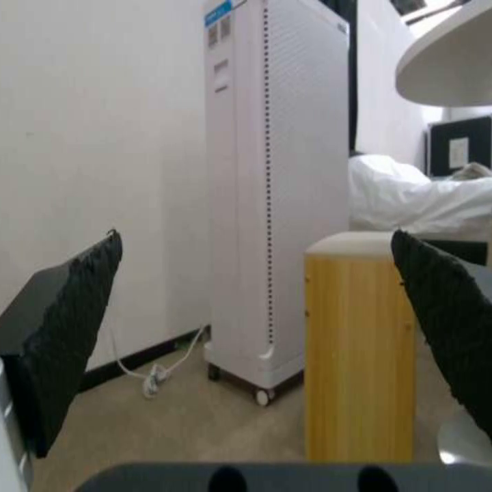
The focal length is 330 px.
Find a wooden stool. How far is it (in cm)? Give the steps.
Location: (359, 374)
Edges: (306, 347), (414, 347)
Apparent size = 414 - 306 = 108 px
Real size ≈ 21.8 cm
Depth = focal length · real size / apparent size = 330 · 21.8 / 108 = 66.6 cm
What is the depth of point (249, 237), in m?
1.00
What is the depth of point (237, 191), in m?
1.04
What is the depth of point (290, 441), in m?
0.84
